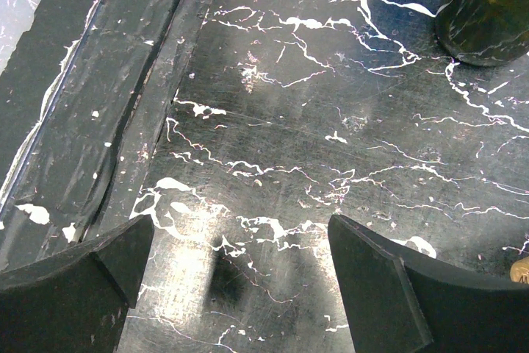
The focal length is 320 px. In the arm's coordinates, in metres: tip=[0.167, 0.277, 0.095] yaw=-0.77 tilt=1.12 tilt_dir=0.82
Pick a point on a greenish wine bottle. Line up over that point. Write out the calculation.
Greenish wine bottle: at (491, 29)
Going straight down, the gripper lands at: (246, 234)
Offset right in the image ≈ 0.168 m
Offset up in the image ≈ 0.130 m
Image right, in the arm's axes = (cos(yaw), sin(yaw)) = (cos(-0.77), sin(-0.77)) = (0.718, -0.696)
Image up, in the arm's axes = (-sin(yaw), cos(yaw)) = (0.696, 0.718)
Move = offset right · image right + offset up · image up = 0.168 · (0.718, -0.696) + 0.130 · (0.696, 0.718) = (0.211, -0.024) m
New position = tip + move = (0.167, 0.277) + (0.211, -0.024) = (0.378, 0.253) m
Length of the move = √(0.211² + (-0.024)²) = 0.212 m
Lined up to begin with (within 0.02 m)? 0.212 ≥ 0.02, so no
